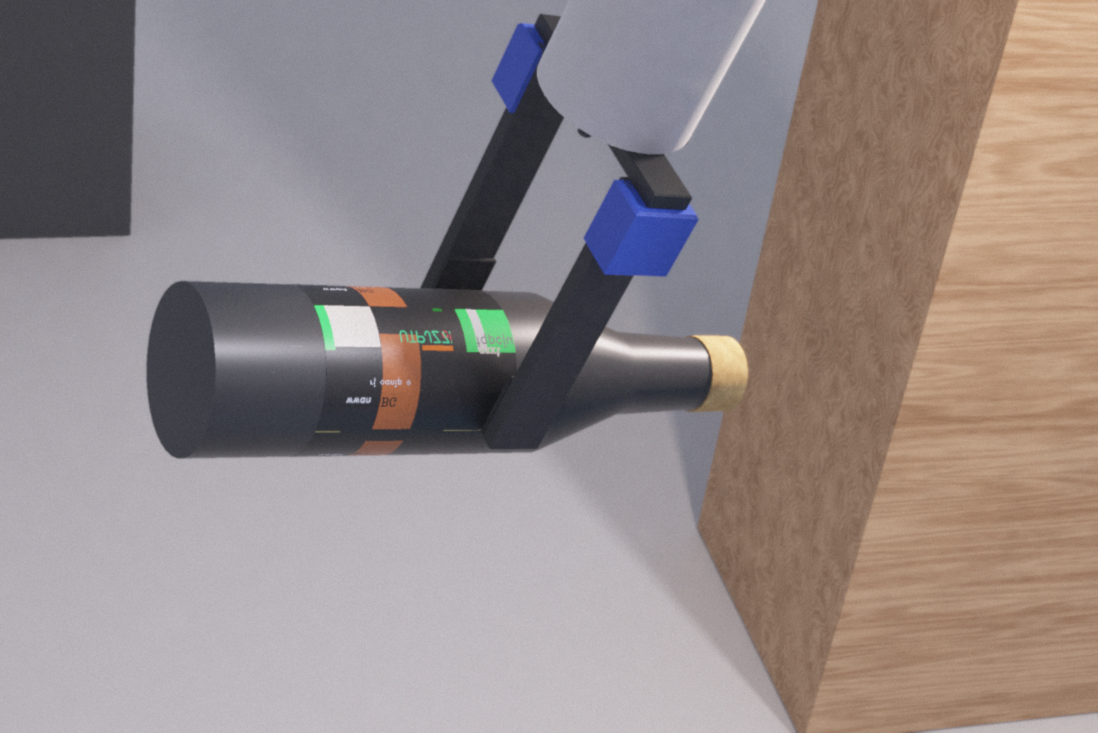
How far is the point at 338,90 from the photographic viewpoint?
2.804 metres

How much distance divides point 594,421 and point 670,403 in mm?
37

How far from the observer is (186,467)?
2096 millimetres

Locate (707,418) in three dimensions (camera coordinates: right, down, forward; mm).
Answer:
(177, 58, 2290)

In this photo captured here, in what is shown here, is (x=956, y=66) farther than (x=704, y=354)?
Yes

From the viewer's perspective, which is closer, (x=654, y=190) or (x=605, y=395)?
(x=654, y=190)

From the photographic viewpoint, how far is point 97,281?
2.349 meters

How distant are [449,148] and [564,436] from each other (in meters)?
1.988

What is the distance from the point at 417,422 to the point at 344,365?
38 millimetres

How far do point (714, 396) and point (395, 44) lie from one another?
221.6 cm

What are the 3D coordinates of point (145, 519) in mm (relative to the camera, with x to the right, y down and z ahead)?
(-399, 151, 2021)

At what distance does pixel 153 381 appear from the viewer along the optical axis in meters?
0.707

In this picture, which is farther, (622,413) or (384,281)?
(384,281)

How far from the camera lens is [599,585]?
2.032 metres

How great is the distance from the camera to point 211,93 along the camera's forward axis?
2747mm

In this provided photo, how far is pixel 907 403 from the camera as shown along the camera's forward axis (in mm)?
1664

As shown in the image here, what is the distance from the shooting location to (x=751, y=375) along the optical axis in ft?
6.446
